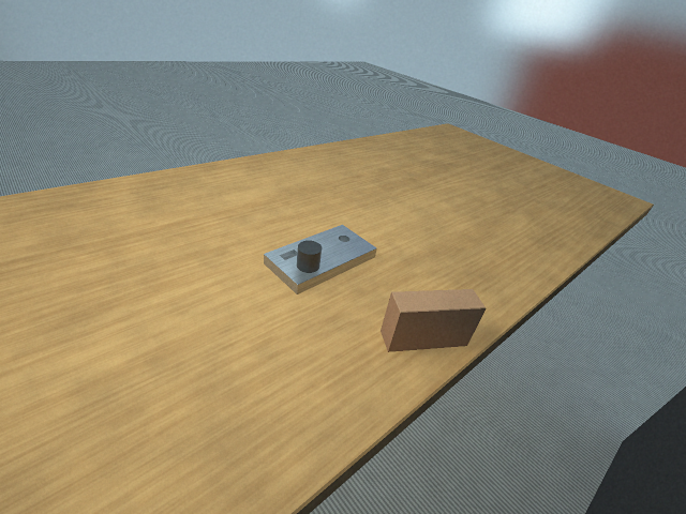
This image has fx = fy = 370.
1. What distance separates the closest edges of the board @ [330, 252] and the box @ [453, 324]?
4.0 inches
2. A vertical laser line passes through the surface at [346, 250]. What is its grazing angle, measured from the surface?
90 degrees
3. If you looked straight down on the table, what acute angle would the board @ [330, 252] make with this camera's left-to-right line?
43 degrees
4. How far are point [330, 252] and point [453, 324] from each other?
7.6 inches
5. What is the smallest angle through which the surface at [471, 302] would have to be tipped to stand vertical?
89 degrees
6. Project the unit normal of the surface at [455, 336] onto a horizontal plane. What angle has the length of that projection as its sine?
90 degrees
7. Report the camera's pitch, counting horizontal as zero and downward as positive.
36 degrees
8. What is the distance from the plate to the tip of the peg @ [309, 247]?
1.1 inches
